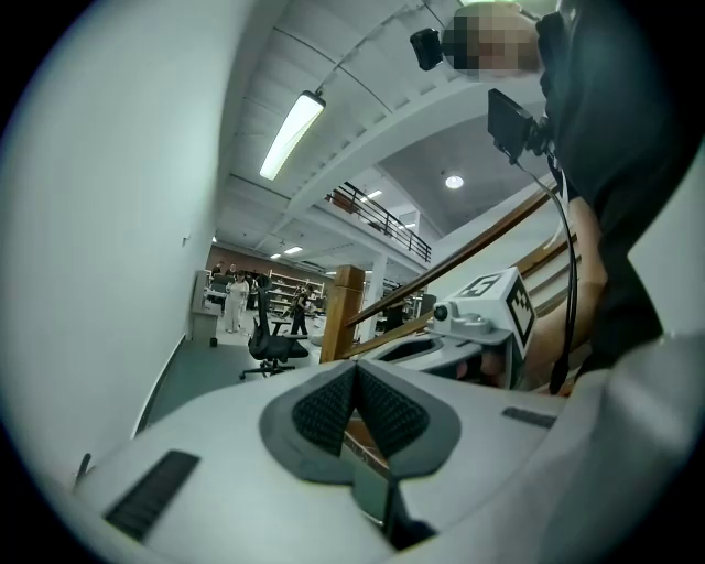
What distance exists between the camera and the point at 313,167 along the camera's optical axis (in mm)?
1848

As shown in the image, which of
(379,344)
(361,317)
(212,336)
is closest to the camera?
(379,344)

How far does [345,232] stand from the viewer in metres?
3.305

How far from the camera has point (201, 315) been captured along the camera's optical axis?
1.870 meters

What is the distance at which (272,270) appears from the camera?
5.497m

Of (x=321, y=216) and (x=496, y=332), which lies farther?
(x=321, y=216)

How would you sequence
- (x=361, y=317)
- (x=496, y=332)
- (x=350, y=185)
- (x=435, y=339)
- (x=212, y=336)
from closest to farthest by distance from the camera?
(x=496, y=332) < (x=435, y=339) < (x=361, y=317) < (x=212, y=336) < (x=350, y=185)

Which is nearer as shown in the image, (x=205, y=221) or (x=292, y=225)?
(x=205, y=221)

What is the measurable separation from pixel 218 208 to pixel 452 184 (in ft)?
18.233

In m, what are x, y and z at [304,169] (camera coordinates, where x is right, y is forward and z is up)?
(-0.631, 1.874, 1.452)

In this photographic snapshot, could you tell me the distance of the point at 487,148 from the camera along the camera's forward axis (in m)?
2.501

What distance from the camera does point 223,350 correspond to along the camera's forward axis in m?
1.837

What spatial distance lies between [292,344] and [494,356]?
5.205ft

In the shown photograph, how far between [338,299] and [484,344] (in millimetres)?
1000

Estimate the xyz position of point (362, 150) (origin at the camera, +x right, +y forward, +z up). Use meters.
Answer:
(0.086, 1.282, 1.187)

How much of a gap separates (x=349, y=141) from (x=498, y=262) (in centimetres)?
212.2

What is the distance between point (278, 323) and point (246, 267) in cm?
443.0

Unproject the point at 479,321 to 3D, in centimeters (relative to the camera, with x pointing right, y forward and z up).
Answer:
(11.2, 12.6, -3.5)

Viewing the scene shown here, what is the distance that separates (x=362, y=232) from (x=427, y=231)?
3733mm

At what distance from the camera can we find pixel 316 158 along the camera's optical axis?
1.670 metres

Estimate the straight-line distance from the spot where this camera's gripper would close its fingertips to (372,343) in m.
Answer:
0.828

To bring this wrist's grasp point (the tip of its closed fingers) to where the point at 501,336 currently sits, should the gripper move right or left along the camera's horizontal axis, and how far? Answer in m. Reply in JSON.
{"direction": "right", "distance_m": 0.111}

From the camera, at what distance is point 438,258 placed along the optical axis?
213.6 cm

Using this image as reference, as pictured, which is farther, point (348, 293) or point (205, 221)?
point (205, 221)

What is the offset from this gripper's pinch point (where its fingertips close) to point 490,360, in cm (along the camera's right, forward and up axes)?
(11.5, 0.6, -1.8)

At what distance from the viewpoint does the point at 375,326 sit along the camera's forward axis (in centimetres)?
401.9

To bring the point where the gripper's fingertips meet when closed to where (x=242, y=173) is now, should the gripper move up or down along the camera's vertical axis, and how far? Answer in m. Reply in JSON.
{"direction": "up", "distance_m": 1.675}
